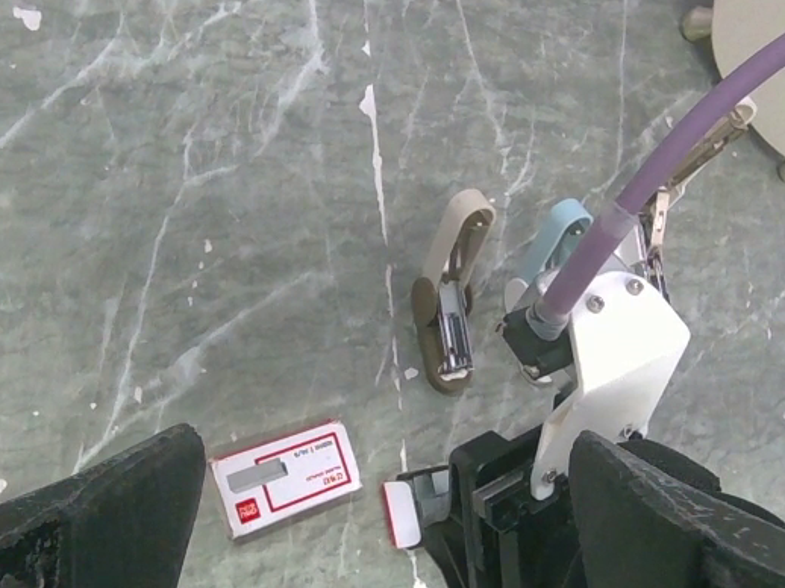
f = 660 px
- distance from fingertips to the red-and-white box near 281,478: 18.0 cm
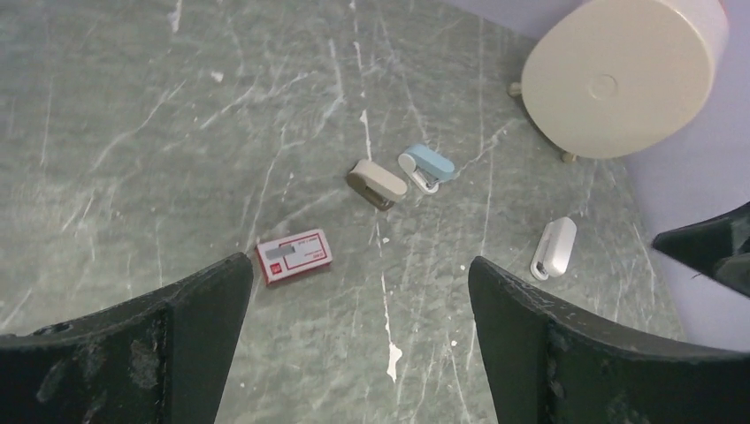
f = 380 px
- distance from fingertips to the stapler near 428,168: 33.6 cm
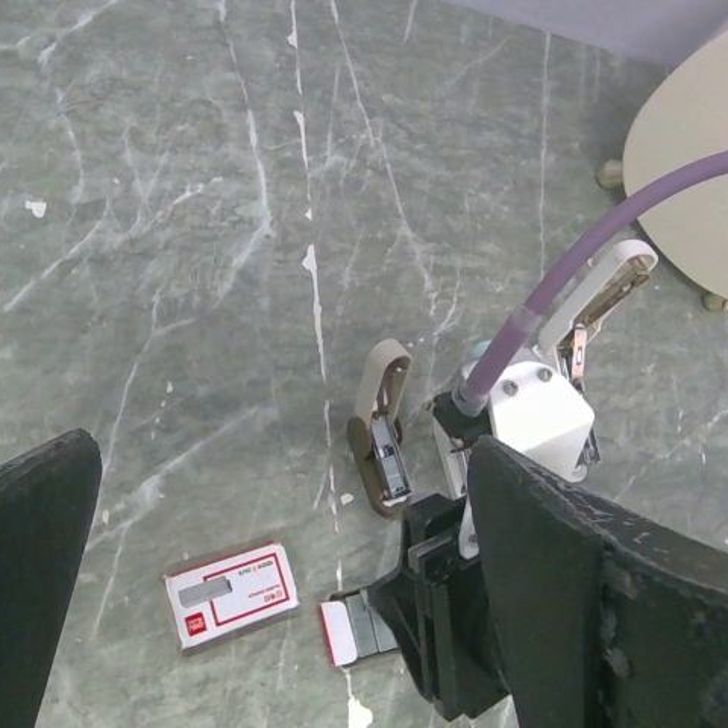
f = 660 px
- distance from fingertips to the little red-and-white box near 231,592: 23.0 cm
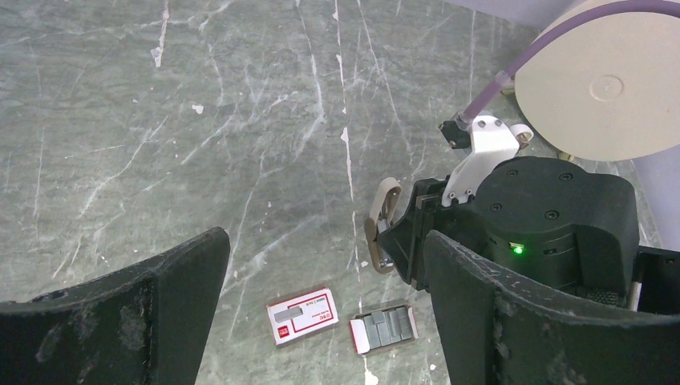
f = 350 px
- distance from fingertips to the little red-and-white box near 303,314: 22.7 cm
